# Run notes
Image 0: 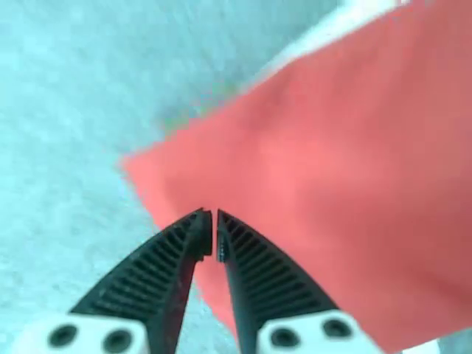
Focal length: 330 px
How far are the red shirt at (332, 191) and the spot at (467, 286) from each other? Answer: Approximately 3.1 inches.
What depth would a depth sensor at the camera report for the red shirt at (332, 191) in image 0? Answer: Approximately 6.8 inches.
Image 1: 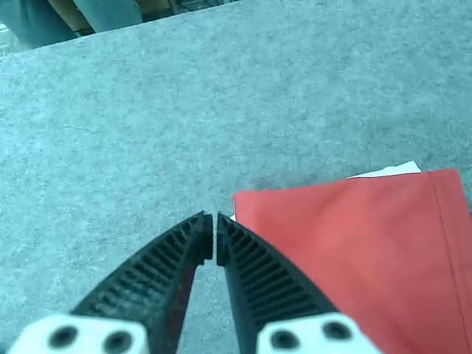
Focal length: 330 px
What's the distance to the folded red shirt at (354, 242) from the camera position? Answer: Approximately 10.0 inches.
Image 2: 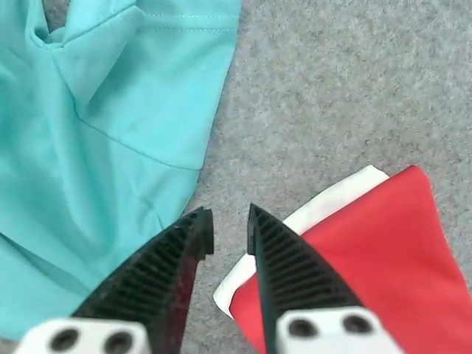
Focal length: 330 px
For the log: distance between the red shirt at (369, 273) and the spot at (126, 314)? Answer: Approximately 7.2 inches.
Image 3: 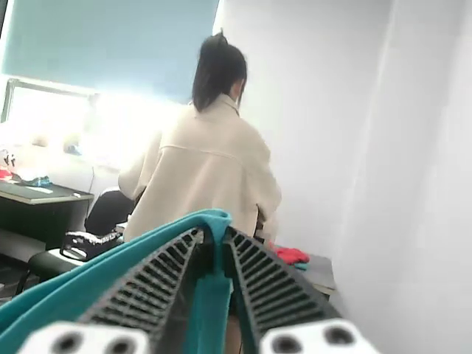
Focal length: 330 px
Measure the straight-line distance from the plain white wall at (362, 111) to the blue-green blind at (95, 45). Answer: Approximately 65.2 inches.
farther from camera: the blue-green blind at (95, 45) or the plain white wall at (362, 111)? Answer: The blue-green blind.
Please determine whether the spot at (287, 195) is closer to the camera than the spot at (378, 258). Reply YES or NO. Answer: NO.
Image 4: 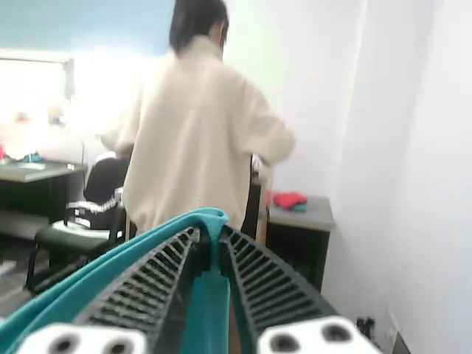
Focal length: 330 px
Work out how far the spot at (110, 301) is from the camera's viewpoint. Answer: Approximately 3.4 inches.
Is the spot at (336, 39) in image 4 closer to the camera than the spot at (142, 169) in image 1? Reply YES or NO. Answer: NO.
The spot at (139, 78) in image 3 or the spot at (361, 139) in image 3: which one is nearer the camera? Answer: The spot at (361, 139) in image 3.
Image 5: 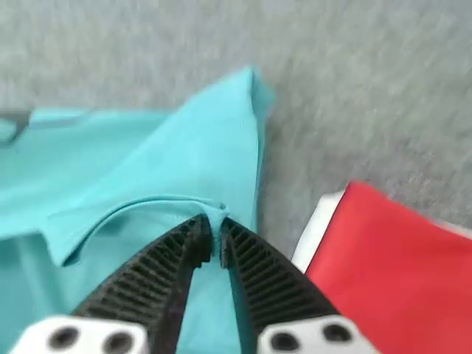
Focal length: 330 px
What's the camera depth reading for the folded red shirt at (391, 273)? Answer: Approximately 8.7 inches.
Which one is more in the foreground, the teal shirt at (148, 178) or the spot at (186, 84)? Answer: The teal shirt at (148, 178).
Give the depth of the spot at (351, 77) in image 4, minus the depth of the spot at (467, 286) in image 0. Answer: 62.4 inches.
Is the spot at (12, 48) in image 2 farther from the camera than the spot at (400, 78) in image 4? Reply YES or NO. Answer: NO.
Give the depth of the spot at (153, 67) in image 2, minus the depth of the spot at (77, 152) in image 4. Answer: -90.8 inches.
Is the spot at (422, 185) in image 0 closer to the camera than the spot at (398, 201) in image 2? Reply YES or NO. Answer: YES.
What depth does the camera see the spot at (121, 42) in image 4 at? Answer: Approximately 86.5 inches.
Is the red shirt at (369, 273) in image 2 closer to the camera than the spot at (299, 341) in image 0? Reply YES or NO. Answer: NO.
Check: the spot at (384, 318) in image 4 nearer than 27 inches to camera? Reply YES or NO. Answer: NO.
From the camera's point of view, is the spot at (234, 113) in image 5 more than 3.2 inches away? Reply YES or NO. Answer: YES.
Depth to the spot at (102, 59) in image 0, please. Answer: Approximately 7.7 inches.
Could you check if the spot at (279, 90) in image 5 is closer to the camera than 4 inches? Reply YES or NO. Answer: NO.
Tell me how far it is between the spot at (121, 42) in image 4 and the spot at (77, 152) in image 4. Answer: Approximately 34.3 inches.
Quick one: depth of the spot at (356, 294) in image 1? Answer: Approximately 9.7 inches.
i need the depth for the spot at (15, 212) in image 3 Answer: Approximately 85.1 inches.
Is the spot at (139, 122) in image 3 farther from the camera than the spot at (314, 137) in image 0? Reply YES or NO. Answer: YES.
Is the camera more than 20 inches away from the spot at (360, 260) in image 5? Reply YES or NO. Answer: NO.
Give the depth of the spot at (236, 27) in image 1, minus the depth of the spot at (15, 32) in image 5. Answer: 4.4 inches.
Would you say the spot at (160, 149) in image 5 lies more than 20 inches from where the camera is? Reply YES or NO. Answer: NO.
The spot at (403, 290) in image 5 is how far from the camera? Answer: Approximately 8.8 inches.
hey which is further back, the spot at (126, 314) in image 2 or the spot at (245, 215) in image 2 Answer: The spot at (245, 215) in image 2.
